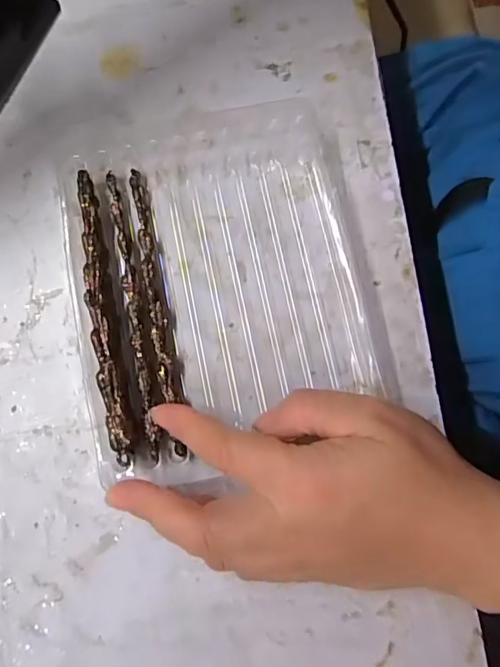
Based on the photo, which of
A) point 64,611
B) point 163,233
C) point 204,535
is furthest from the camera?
point 163,233

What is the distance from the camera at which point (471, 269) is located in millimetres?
340

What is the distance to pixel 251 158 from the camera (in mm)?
285

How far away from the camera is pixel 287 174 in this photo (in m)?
0.28

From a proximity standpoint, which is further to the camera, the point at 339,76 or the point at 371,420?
the point at 339,76

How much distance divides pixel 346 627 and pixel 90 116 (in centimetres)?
30.2

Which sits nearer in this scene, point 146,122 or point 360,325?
point 360,325

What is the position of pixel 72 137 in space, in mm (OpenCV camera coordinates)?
(-102, -112, 288)

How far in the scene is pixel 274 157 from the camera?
0.28 meters

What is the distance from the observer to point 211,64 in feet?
0.98

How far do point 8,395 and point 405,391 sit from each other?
0.20m

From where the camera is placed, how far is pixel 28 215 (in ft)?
0.91

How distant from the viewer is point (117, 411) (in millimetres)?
234

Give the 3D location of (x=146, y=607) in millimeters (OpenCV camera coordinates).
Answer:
(-48, 128, 234)

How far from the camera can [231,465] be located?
0.21m

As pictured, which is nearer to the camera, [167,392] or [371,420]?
[371,420]

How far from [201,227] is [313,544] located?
17.1cm

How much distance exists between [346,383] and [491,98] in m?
0.27

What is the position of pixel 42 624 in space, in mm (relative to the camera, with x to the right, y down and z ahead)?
(-97, 136, 233)

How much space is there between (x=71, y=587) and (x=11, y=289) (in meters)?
0.15

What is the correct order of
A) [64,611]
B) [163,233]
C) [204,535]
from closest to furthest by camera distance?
[204,535]
[64,611]
[163,233]

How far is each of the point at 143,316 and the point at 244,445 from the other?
8.8 centimetres

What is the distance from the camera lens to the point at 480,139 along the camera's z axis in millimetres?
359
